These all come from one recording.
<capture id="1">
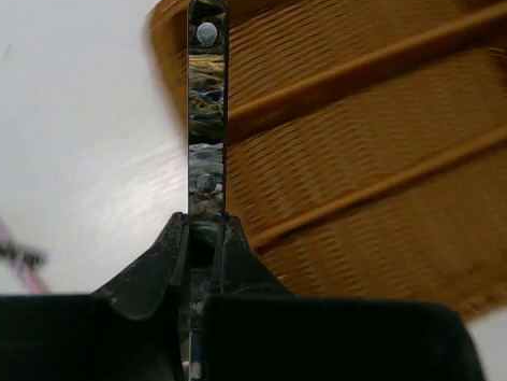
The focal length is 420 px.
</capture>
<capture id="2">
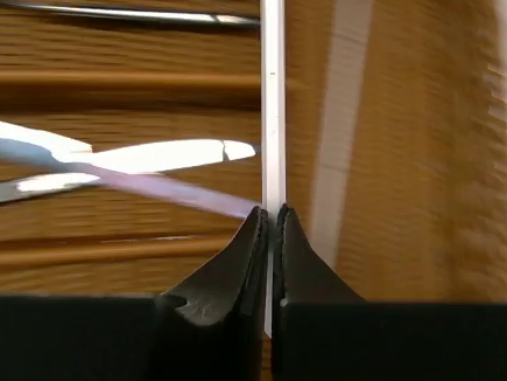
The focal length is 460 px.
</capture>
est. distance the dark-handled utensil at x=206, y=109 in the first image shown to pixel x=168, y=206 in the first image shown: 24 cm
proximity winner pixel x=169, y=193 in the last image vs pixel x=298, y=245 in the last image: pixel x=298, y=245 in the last image
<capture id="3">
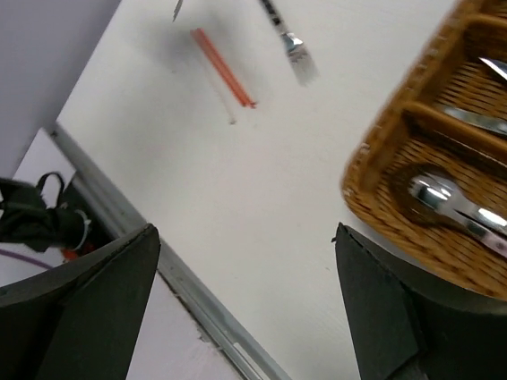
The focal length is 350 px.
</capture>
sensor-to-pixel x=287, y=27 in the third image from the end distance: 36 cm
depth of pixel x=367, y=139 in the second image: 30 cm
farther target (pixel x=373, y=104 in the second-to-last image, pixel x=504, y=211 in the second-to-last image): pixel x=373, y=104 in the second-to-last image
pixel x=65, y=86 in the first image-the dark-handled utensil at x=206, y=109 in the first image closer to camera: the dark-handled utensil at x=206, y=109 in the first image
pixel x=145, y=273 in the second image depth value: 29 cm
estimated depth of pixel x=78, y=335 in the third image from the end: 4 cm
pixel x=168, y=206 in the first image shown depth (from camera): 35 cm
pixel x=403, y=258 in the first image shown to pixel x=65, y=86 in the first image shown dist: 32 cm
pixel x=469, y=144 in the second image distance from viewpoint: 27 cm
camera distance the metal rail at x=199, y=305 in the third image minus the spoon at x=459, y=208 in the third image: 15 cm
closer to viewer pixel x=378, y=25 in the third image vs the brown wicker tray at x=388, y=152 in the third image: the brown wicker tray at x=388, y=152 in the third image
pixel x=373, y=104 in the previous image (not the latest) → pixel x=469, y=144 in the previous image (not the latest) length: 7 cm
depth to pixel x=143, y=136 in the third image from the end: 36 cm
